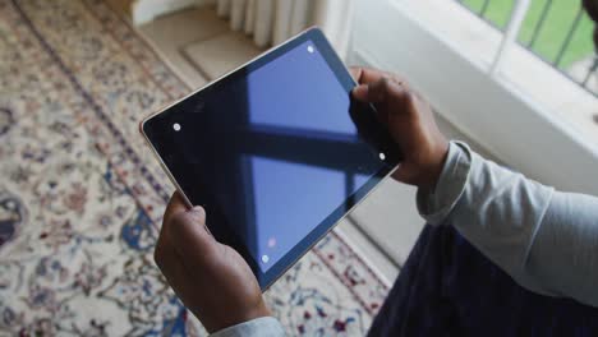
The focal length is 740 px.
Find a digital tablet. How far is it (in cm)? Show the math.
Position in the image: (274, 151)
Edges: (187, 199), (368, 105)
Apparent size = sqrt((368 - 187)^2 + (199 - 105)^2) = 204 px
True size ≈ 22.5 cm
Distance = focal length * true size / apparent size = 740 * 22.5 / 204 = 81.6 cm
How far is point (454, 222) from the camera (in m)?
0.836
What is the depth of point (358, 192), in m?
0.849
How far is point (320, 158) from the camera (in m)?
0.839
